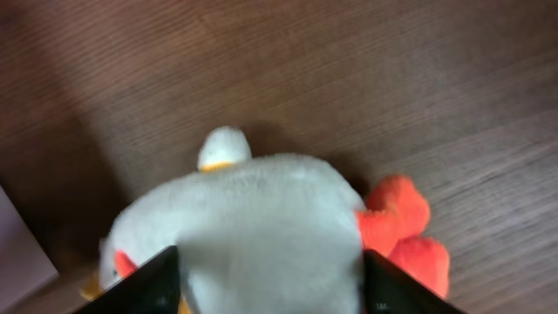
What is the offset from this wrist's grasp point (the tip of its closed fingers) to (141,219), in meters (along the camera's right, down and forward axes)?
(-0.048, -0.012, 0.005)

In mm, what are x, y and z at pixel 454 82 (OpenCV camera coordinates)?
(93, -38, 146)

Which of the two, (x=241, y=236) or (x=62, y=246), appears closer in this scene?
(x=241, y=236)

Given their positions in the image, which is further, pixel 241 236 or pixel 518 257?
pixel 518 257

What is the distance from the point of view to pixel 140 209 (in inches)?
4.04

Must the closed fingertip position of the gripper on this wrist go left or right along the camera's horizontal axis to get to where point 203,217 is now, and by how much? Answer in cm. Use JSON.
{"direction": "left", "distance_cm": 2.4}

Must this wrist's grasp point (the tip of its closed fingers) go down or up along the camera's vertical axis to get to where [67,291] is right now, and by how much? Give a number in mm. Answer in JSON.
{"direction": "down", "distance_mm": 41}

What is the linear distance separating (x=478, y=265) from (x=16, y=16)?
10.89 inches

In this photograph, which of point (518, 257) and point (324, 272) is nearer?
point (324, 272)

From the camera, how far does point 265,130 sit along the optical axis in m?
0.15

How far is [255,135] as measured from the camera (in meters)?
0.15

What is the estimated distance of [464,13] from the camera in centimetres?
14.2

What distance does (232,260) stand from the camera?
0.09 metres

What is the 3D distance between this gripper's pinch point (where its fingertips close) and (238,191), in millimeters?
26

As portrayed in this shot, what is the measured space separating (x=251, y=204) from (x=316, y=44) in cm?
9.2

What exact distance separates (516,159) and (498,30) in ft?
0.23

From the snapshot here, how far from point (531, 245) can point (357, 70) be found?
13.9 centimetres

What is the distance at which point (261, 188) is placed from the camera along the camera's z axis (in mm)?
95

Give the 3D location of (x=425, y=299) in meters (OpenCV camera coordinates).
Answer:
(0.032, 0.031, 0.061)

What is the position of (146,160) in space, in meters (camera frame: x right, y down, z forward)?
(-0.068, 0.003, 0.148)

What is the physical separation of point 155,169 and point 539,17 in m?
0.21

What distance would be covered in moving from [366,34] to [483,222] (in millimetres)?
121

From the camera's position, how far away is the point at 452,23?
0.468 ft

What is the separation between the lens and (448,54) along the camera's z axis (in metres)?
0.14

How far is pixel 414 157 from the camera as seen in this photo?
0.15 meters
